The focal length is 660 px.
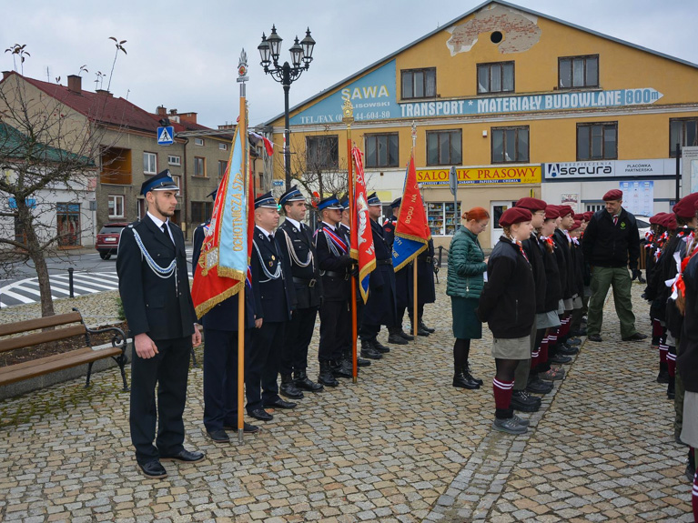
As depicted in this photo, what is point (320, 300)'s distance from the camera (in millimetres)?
7500

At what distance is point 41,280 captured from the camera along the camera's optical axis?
9.84 metres

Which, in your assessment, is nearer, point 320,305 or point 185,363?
point 185,363

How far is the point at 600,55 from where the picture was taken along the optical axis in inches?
1294

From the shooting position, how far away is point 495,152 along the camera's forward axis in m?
34.2

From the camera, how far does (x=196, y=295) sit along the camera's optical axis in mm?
5740

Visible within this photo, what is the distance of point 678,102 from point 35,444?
33.5 m

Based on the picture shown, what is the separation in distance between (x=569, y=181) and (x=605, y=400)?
28.2 metres

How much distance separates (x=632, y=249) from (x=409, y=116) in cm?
2614

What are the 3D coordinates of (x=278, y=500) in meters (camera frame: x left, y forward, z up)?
(0.49, 4.51, -1.64)

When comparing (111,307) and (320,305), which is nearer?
(320,305)

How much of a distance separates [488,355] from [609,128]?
89.0ft

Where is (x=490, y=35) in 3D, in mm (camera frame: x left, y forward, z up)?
(-7278, 34042, 11647)

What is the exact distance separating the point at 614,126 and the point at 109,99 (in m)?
35.1

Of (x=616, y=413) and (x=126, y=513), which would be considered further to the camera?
(x=616, y=413)

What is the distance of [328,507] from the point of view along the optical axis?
4381 millimetres

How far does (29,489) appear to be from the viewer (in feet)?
15.4

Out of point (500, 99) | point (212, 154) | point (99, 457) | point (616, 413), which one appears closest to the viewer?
point (99, 457)

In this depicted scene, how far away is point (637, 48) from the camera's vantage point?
3212 centimetres

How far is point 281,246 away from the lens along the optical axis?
7.13m

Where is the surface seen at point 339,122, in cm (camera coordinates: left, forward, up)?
(50, 3606, 764)

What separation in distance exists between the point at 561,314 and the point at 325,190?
22463 millimetres

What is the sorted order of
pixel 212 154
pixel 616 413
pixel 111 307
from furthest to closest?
1. pixel 212 154
2. pixel 111 307
3. pixel 616 413
